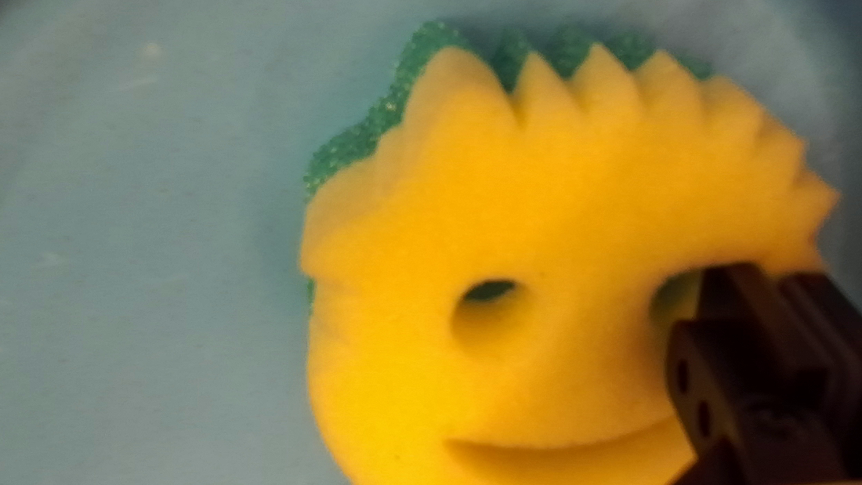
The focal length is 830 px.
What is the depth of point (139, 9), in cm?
14.1
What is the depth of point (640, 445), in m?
0.168
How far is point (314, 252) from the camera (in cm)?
13.6
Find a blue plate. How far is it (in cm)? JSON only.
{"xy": [17, 298], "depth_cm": 16.8}
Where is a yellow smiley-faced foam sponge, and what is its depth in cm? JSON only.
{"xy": [530, 196], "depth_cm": 13.3}
